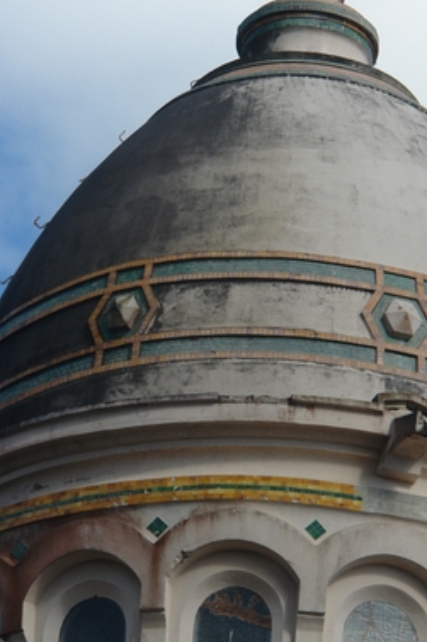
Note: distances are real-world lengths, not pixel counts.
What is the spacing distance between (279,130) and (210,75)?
268cm

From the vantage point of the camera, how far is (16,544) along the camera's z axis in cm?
2712

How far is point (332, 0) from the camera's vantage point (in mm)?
33043

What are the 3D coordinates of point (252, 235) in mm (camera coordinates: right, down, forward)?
(413, -899, 28222)

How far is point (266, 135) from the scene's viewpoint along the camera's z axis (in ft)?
96.7

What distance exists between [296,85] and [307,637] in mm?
7511

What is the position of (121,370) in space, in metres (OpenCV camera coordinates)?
(-0.94, 0.51, 27.39)

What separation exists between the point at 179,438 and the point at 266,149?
4.12m

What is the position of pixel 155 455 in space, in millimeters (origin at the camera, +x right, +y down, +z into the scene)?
(-579, 1346, 26746)

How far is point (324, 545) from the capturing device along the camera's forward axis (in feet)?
85.5

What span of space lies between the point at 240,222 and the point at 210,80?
370cm

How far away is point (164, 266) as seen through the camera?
28.3 m

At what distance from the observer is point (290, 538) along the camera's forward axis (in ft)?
85.4

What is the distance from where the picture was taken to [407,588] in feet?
86.2

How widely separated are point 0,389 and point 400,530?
503 cm

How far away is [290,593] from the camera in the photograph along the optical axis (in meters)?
26.0

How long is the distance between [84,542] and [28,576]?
2.39 feet

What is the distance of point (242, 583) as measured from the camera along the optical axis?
85.9ft
